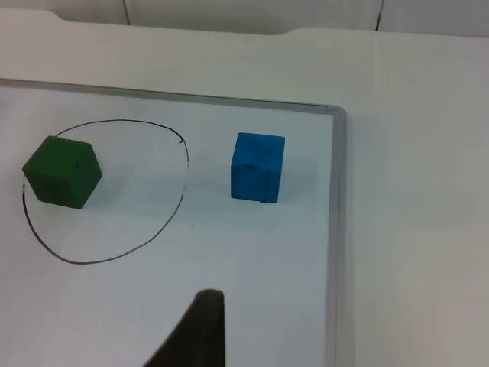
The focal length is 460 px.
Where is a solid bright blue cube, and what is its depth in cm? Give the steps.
Pixel: (258, 153)
Opposite edges: (252, 200), (260, 135)
Span in the image = sqrt((260 - 252)^2 + (200 - 135)^2) = 65 px
Physical span: about 6.8 cm
Depth = focal length * physical span / span in the image = 460 * 6.8 / 65 = 48.1 cm
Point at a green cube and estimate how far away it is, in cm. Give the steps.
Pixel: (63, 173)
Opposite edges: (25, 164), (99, 179)
Span in the image = sqrt((99 - 25)^2 + (179 - 164)^2) = 76 px
Physical span: about 7.4 cm
Depth = focal length * physical span / span in the image = 460 * 7.4 / 76 = 44.8 cm
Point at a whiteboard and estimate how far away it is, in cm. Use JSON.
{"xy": [108, 313], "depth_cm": 40.8}
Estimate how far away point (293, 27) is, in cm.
74.2
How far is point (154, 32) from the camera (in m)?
0.721
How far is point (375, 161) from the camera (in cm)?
53.3
